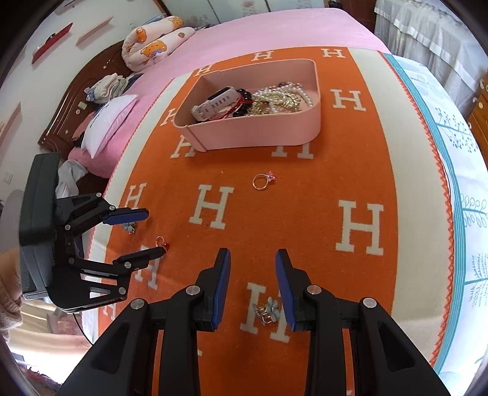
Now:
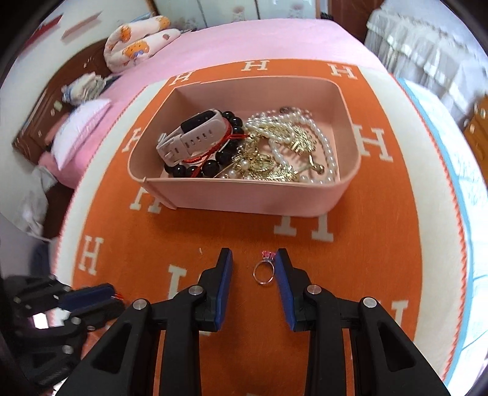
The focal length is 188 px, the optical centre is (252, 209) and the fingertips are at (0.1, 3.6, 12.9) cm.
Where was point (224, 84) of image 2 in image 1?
[238, 70]
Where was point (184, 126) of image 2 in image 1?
[210, 98]
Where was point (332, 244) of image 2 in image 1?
[312, 160]
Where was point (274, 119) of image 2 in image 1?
[273, 90]
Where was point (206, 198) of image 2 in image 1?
[226, 135]
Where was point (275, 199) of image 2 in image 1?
[272, 131]
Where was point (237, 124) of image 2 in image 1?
[247, 96]
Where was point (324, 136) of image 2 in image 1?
[309, 97]
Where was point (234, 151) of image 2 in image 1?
[245, 111]
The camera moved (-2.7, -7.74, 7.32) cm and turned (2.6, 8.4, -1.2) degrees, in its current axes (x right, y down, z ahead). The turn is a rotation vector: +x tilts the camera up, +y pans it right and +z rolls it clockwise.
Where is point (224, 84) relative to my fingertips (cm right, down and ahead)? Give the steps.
Match in image 1: (238, 70)
Lens distortion: too large to triangulate
Depth ≈ 19.4 cm
Right of the camera ≈ -3.4 cm
Down from the camera ≈ -15.6 cm
From the fingertips = (right, down, depth) − fingertips = (-3.4, -15.6, 19.4) − (0.1, 3.6, 12.9) = (-3.5, -19.2, 6.5) cm
Is that point where the fingertips would close? no
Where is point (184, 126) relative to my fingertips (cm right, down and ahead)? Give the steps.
Match in image 1: (210, 98)
Lens distortion: too large to triangulate
Depth ≈ 18.9 cm
Right of the camera ≈ -7.7 cm
Down from the camera ≈ -9.4 cm
From the fingertips = (right, down, depth) − fingertips = (-7.7, -9.4, 18.9) − (0.1, 3.6, 12.9) = (-7.8, -13.0, 6.0) cm
Is that point where the fingertips would close? no
